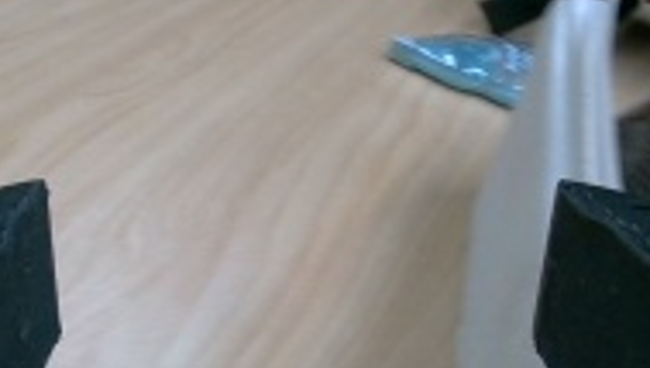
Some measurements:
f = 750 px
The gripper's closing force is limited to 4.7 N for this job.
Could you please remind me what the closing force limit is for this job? The closing force is limited to 4.7 N.
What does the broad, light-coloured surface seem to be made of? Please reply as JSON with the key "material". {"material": "wood or wood-effect laminate"}
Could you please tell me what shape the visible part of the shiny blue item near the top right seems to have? The visible part looks like a flat wedge that narrows towards its left end.
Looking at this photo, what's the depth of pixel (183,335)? Close to 24.9 cm.
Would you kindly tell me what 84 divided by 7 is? 84 divided by 7 is 12.
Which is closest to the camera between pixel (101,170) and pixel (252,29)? Should be pixel (101,170).
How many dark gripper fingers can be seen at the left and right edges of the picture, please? Two gripper fingers
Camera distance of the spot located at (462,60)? I'd estimate 41.1 cm.
